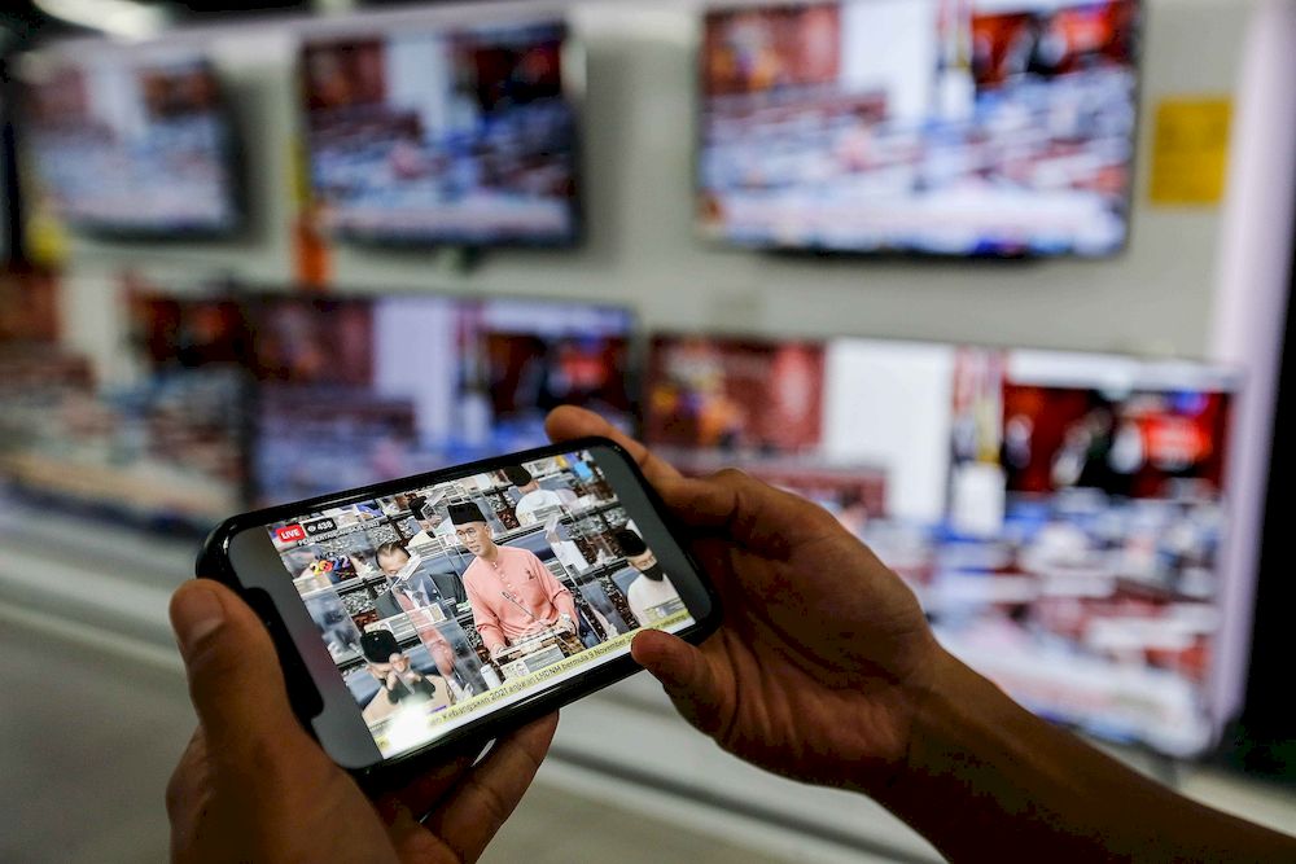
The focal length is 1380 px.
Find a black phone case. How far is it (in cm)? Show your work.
Position in the image: (486, 726)
Edges: (198, 574), (719, 609)
Size in the image = √((719 − 198)² + (609 − 574)²) = 522 px
Actual size ≈ 15.2 cm
Distance from the camera = focal length × actual size / size in the image = 1380 × 15.2 / 522 = 40.2 cm
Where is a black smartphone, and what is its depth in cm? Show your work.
Position in the image: (462, 597)
Edges: (271, 628), (691, 558)
Size in the image = √((691 − 271)² + (628 − 558)²) = 426 px
Actual size ≈ 13.2 cm
Distance from the camera = focal length × actual size / size in the image = 1380 × 13.2 / 426 = 42.8 cm
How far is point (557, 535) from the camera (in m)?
0.466
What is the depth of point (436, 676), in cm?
41.4
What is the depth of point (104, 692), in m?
0.451
